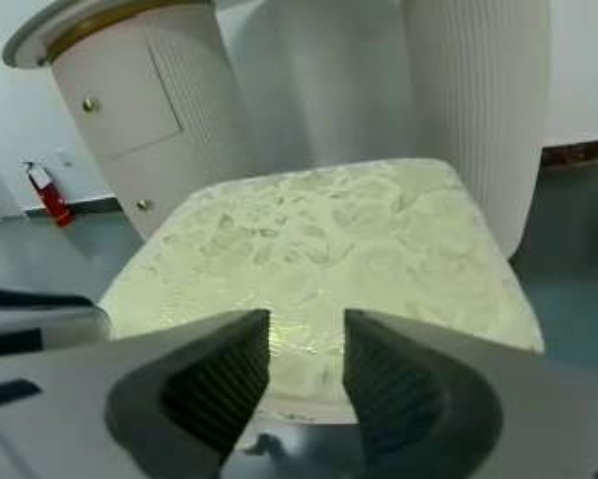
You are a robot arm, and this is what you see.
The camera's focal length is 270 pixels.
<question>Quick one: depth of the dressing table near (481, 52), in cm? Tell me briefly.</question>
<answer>29.7 centimeters.</answer>
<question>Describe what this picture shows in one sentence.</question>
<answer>A gripper with two dark ridged fingers faces a pale, floral-patterned seat in front of a white dressing table with fluted sides.</answer>
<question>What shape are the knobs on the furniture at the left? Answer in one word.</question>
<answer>Round</answer>
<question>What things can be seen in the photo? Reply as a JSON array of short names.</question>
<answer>["stool", "dressing table", "fire extinguisher", "gripper fingers", "floor", "wall"]</answer>
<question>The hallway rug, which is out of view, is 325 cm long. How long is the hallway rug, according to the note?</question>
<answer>325 cm</answer>
